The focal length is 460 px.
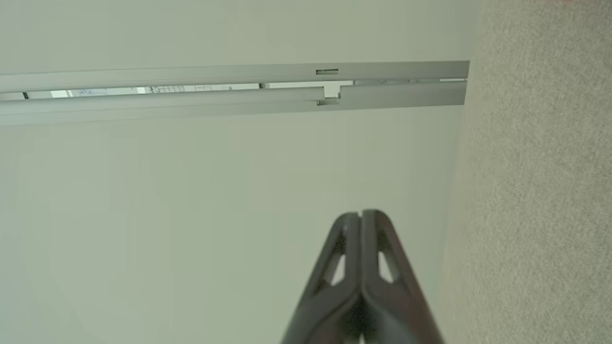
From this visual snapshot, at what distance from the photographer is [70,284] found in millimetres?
847

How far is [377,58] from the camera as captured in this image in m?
0.667

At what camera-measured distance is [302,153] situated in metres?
0.729

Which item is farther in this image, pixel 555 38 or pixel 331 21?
pixel 331 21

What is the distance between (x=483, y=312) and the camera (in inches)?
14.21

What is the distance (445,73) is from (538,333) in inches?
18.93

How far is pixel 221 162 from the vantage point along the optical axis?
734 mm

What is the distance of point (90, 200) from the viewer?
0.765 meters

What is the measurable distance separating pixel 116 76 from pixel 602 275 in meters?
0.659

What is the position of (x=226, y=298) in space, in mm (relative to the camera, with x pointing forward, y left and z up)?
(863, 148, -238)

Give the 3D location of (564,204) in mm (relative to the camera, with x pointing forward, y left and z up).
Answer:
(229, -135, -17)

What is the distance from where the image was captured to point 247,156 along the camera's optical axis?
0.731 m

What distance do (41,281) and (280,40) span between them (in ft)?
1.996

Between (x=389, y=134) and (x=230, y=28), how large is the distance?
28.1 centimetres

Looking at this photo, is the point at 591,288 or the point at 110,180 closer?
the point at 591,288

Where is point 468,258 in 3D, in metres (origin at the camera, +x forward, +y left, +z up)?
(0.401, -0.147, -0.078)

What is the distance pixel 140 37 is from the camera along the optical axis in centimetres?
66.1

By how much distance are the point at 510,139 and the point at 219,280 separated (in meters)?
0.655

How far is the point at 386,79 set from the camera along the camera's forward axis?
675 millimetres

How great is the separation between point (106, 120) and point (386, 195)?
1.483 ft
